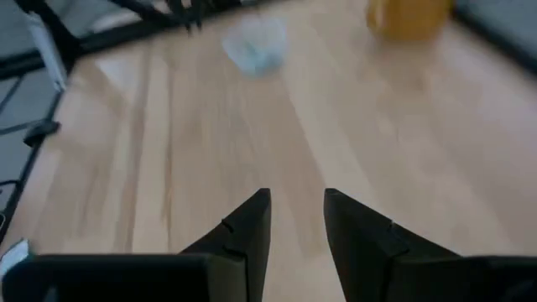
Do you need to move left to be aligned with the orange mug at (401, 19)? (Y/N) N
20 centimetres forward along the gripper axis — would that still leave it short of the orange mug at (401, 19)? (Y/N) Y
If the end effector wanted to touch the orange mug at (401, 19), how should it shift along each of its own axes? 19.0 centimetres right, then 10.1 centimetres up, then 36.0 centimetres forward
